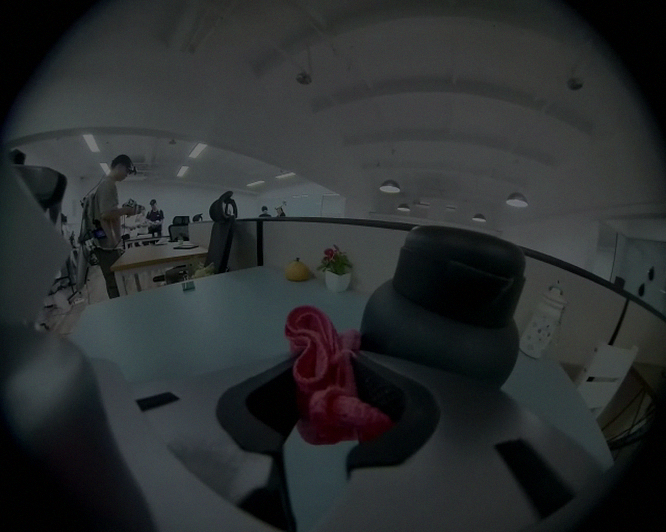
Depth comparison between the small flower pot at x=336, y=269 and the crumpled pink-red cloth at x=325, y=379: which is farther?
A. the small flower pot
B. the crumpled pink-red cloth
A.
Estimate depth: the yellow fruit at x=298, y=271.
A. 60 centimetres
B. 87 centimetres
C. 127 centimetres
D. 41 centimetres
A.
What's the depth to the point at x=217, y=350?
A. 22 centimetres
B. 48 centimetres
A.
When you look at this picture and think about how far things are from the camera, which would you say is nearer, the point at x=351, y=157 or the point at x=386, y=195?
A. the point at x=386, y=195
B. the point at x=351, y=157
B.
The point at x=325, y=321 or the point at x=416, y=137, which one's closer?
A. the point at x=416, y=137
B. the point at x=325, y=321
B.
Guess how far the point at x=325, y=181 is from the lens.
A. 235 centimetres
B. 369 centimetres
B.
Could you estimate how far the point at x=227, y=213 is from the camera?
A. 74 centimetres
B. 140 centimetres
A.
